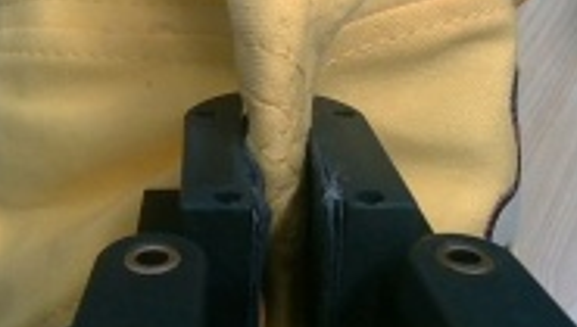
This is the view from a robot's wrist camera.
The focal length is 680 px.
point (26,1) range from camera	5.0 inches
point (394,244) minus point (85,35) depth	-1.7 inches
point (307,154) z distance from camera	3.8 inches
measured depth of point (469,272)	2.9 inches
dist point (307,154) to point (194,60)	1.6 inches
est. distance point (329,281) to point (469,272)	0.7 inches
